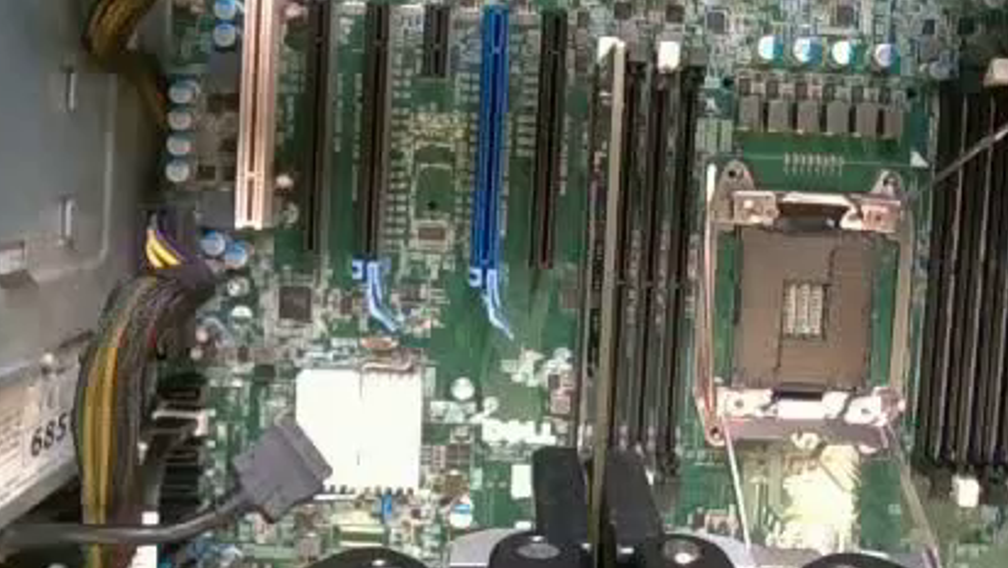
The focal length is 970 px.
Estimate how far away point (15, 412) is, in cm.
26.2
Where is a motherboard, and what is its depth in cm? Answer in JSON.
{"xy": [534, 172], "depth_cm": 33.7}
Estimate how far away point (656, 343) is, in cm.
34.2
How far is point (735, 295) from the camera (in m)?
0.343
